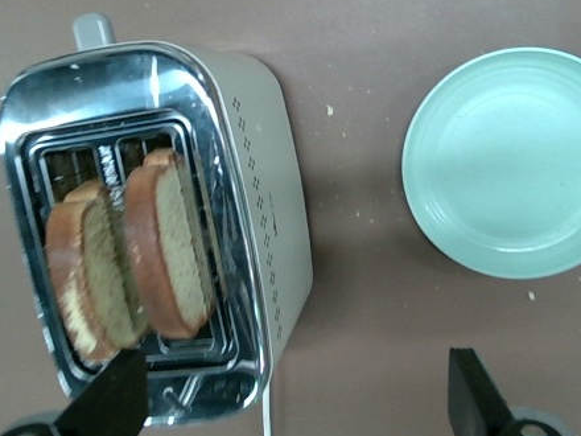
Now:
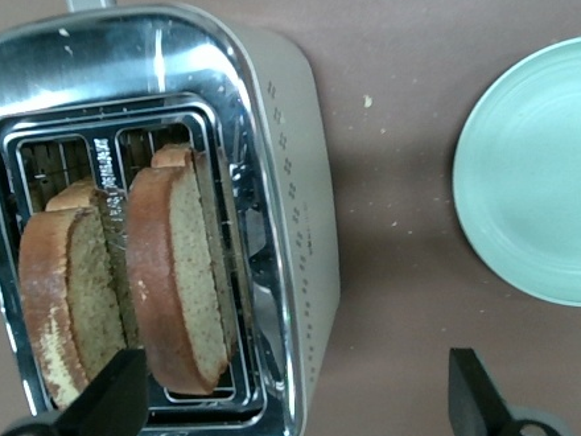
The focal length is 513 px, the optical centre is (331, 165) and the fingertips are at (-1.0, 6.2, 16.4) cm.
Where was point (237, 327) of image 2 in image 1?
[214, 291]
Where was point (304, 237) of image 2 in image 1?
[269, 220]
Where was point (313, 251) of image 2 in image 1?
[279, 233]
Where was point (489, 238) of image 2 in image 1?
[438, 223]
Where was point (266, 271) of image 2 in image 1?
[234, 245]
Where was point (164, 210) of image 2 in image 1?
[151, 195]
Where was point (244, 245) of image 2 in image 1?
[218, 225]
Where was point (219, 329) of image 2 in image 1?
[199, 291]
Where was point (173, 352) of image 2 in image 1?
[162, 302]
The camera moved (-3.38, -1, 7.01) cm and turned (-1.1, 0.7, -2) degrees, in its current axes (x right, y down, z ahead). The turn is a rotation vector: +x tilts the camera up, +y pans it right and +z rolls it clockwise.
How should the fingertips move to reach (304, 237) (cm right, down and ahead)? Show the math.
Same point in image 1: (269, 220)
Lens distortion: small
Without the rotation = (269, 220) rotated by (1.1, -0.7, 2) degrees = (261, 208)
Shift in x = 261 − 304 = -43 px
Pixels from centre = 261 − 331 = -70 px
Depth = (focal length × move right − pixels from centre × move ahead) / shift = (513 × (-3.38) − (-70) × 7.01) / (-43) = (-1733.94 − (-490.7)) / (-43) = -1243.24 / (-43) = 28.9 cm
Right of the camera = (x − centre x) × depth / focal length = (304 − 331) × 28.9 / 513 = -1.5 cm
Down from the camera = (y − centre y) × depth / focal length = (237 − 165) × 28.9 / 513 = 4.1 cm
From the fingertips = (right, down, depth) − fingertips = (-1.5, 4.1, 28.9) − (-1.0, 6.2, 16.4) = (-0.5, -2.1, 12.5) cm
Would closing now pinch that exact spot? no
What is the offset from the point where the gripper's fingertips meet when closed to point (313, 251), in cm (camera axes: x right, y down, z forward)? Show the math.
Same point in image 1: (279, 233)
Lens distortion: small
Without the rotation = (279, 233) rotated by (1.1, -0.7, 2) degrees = (271, 221)
Shift in x = 271 − 313 = -42 px
Pixels from centre = 271 − 331 = -60 px
Depth = (focal length × move right − pixels from centre × move ahead) / shift = (513 × (-3.38) − (-60) × 7.01) / (-42) = (-1733.94 − (-420.6)) / (-42) = -1313.34 / (-42) = 31.3 cm
Right of the camera = (x − centre x) × depth / focal length = (313 − 331) × 31.3 / 513 = -1.1 cm
Down from the camera = (y − centre y) × depth / focal length = (251 − 165) × 31.3 / 513 = 5.2 cm
From the fingertips = (right, down, depth) − fingertips = (-1.1, 5.2, 31.3) − (-1.0, 6.2, 16.4) = (-0.1, -1.0, 14.9) cm
Would closing now pinch that exact spot? no
